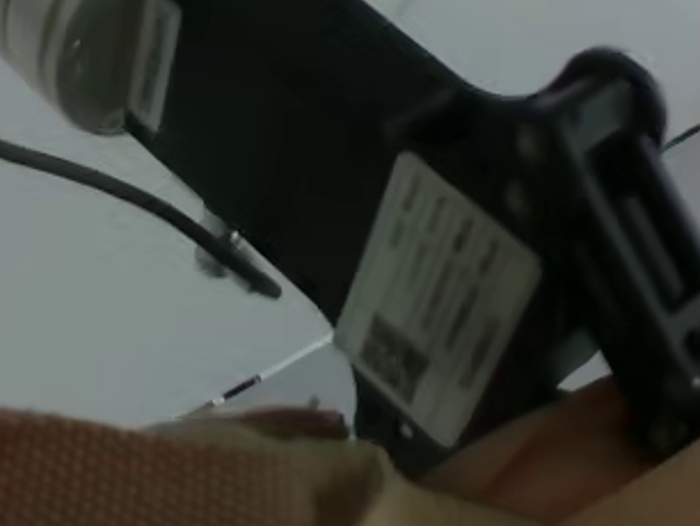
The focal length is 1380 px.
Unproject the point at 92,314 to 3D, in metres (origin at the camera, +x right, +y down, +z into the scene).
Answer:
(-0.145, 0.029, 0.776)

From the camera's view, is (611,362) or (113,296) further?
(113,296)

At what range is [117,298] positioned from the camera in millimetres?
779

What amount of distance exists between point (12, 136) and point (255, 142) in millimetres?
481

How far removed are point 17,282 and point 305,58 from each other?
0.534 metres

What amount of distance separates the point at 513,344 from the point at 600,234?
1.24 inches

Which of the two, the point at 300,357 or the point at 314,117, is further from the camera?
the point at 300,357

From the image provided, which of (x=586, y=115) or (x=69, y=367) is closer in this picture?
(x=586, y=115)

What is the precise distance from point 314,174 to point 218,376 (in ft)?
1.891

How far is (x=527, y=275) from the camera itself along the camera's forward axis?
0.235m

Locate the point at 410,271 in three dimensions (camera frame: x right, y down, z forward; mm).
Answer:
(11, 1, 252)

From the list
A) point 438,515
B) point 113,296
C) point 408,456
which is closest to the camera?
point 438,515

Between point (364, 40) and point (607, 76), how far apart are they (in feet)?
0.162

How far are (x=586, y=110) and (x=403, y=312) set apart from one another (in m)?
0.057

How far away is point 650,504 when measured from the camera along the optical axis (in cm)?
21.6

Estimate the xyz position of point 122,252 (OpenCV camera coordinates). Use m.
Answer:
(-0.127, -0.006, 0.769)

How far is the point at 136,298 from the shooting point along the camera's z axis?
2.569ft

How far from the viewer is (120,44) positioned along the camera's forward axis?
0.270 m

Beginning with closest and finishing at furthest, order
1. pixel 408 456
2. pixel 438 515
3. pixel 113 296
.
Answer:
pixel 438 515 < pixel 408 456 < pixel 113 296

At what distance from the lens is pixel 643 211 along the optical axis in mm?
227

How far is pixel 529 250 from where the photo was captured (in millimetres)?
232

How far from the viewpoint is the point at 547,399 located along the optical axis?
9.79 inches

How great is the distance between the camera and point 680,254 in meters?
0.227
